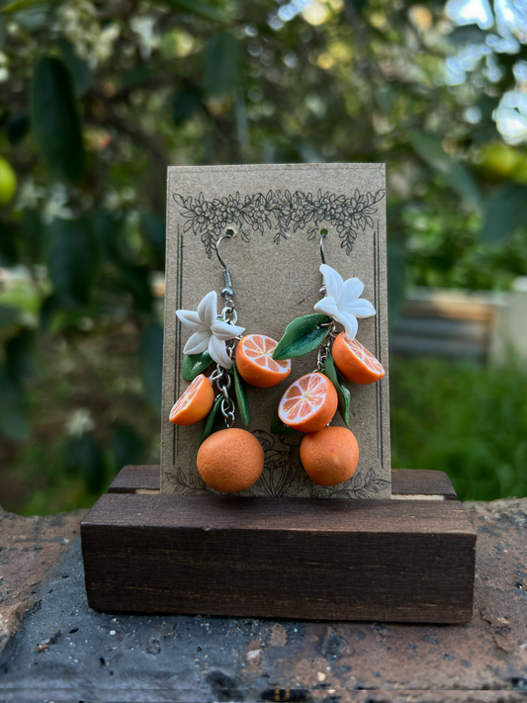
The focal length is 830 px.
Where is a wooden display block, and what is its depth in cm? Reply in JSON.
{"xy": [283, 552], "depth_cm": 20.9}
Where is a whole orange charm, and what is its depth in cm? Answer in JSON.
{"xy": [230, 460], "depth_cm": 20.6}
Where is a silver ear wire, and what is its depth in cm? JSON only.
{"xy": [226, 271], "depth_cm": 23.0}
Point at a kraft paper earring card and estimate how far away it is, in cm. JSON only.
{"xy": [277, 301], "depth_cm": 23.0}
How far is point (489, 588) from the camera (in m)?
0.228
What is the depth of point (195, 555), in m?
0.211
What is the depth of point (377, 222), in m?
0.230
